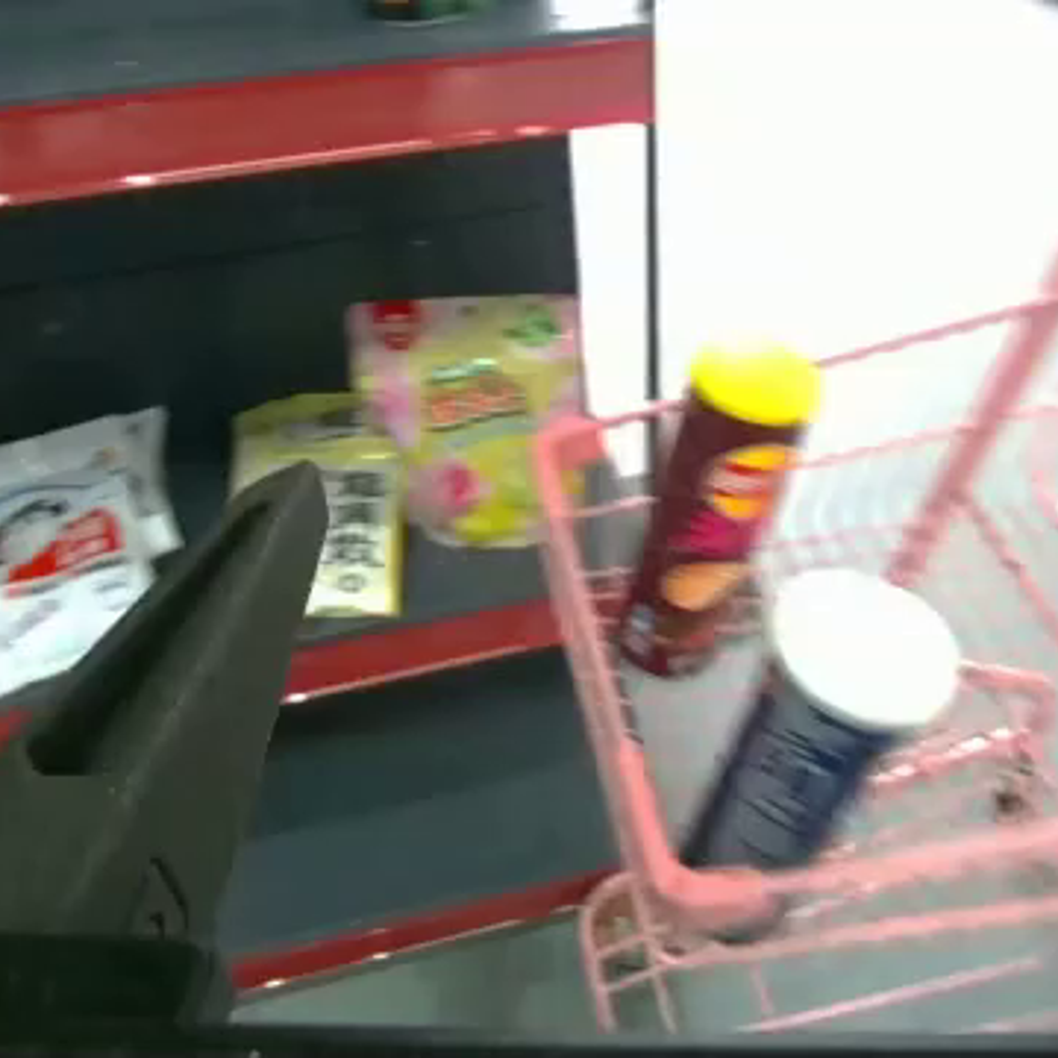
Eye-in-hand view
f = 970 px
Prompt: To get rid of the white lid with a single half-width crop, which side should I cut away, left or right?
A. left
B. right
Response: B.

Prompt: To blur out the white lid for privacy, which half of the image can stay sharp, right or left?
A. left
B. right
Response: A.

